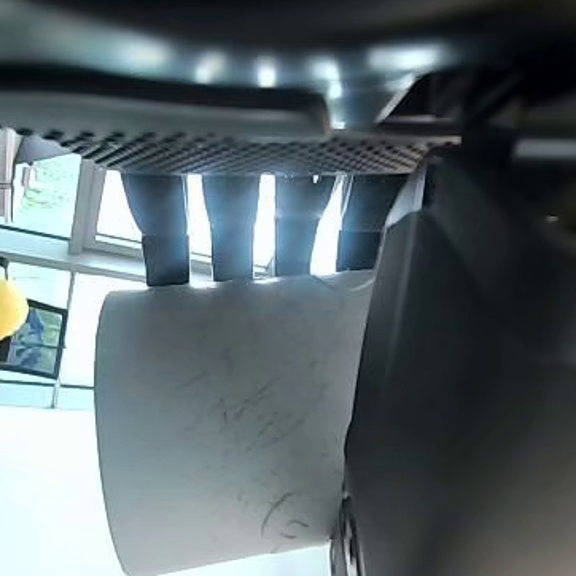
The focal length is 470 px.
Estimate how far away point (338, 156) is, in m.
0.074
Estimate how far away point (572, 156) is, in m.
0.047
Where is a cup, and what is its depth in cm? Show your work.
Position in the image: (223, 427)
Edge pixels: (228, 283), (251, 554)
Span in pixels = sqrt((251 - 228)**2 + (554 - 283)**2) = 272 px
True span ~ 6.2 cm
Distance = focal length * true span / span in pixels = 470 * 6.2 / 272 = 10.7 cm
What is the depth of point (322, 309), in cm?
11.0
